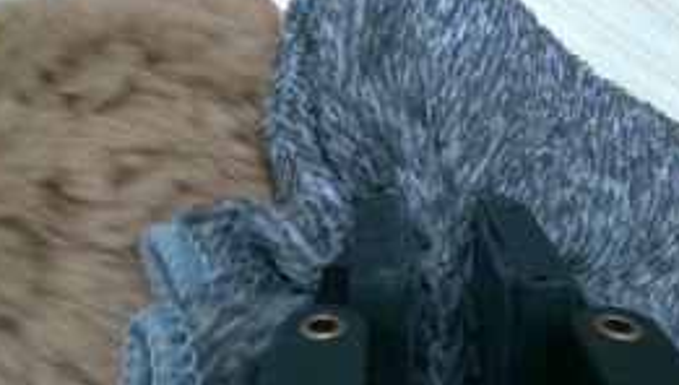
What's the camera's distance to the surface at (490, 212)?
0.095m
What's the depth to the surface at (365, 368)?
0.064m
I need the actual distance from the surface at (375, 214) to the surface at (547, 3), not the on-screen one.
0.203m
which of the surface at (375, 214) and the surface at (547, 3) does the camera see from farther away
the surface at (547, 3)
